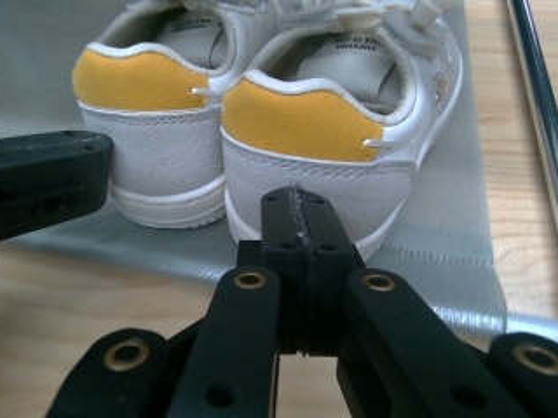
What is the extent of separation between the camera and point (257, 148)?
98mm

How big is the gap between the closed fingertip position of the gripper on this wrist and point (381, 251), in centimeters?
5.1

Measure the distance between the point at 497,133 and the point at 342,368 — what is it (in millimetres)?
150

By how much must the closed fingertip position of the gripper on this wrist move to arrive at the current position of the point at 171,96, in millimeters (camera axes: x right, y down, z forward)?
(-37, -42, 5)

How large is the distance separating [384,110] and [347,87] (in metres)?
0.01

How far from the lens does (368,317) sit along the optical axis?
6.4 cm

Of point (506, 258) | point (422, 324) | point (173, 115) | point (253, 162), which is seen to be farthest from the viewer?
point (506, 258)

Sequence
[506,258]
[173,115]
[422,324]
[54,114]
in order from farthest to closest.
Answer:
[54,114] → [506,258] → [173,115] → [422,324]

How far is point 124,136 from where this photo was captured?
0.371 ft

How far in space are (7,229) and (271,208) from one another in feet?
0.24

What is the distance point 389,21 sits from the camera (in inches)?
3.98

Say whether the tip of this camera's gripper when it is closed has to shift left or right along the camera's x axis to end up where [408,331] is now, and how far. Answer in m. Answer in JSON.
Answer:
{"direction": "right", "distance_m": 0.017}

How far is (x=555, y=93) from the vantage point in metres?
0.19

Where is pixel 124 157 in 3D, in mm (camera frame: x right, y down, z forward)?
(-51, -17, 123)

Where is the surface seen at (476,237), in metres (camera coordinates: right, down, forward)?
(0.076, 0.011, 0.149)

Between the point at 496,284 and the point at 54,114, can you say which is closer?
the point at 496,284

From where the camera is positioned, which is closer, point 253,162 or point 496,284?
point 253,162

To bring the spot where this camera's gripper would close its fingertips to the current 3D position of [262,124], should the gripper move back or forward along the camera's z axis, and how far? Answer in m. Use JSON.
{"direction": "back", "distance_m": 0.018}

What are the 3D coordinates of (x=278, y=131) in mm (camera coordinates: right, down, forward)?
(0, -19, 94)

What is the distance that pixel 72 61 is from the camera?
0.742 ft

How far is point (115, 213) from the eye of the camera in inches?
6.38

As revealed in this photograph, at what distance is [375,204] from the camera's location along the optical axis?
10.7 centimetres

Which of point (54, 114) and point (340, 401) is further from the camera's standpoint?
point (54, 114)

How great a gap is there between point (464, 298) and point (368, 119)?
0.08 metres

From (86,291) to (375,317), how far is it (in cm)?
12.3

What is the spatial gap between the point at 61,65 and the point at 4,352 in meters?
0.17

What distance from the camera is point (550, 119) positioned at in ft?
0.58
